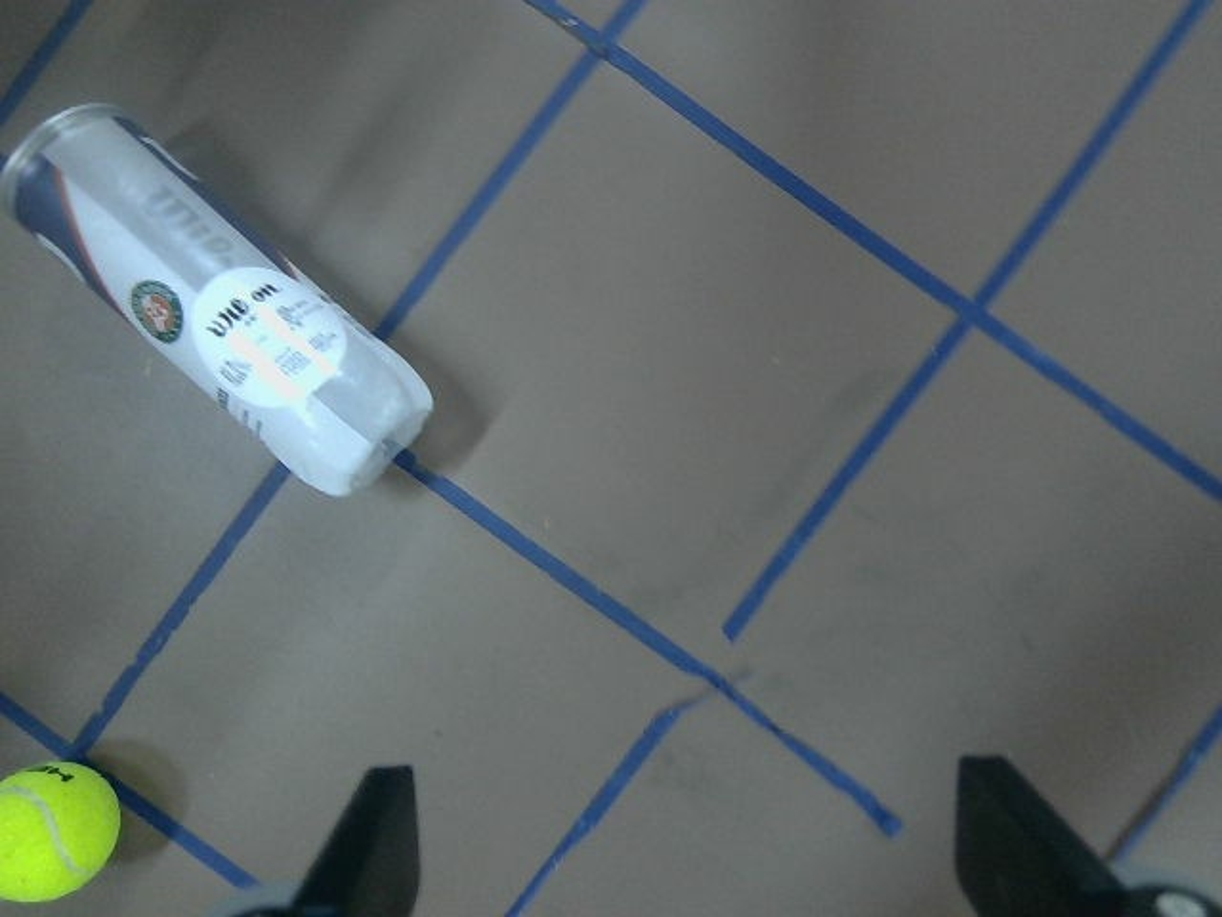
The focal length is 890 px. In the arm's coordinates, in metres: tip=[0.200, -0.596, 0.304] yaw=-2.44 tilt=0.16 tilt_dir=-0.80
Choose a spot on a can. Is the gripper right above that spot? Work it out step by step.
Can: pixel (220, 325)
Where the gripper would land: (651, 603)
Offset right in the image ≈ -0.191 m
Offset up in the image ≈ 0.134 m
Image right, in the arm's axes = (cos(yaw), sin(yaw)) = (cos(-2.44), sin(-2.44)) = (-0.764, -0.645)
Image up, in the arm's axes = (-sin(yaw), cos(yaw)) = (0.645, -0.764)
Move = offset right × image right + offset up × image up = -0.191 × (-0.764, -0.645) + 0.134 × (0.645, -0.764) = (0.232, 0.021) m
Goal = tip + move = (0.200, -0.596) + (0.232, 0.021) = (0.432, -0.575) m
Distance to move = √(0.232² + 0.021²) = 0.233 m
Lined up (within 0.02 m)? 0.233 ≥ 0.02, so no
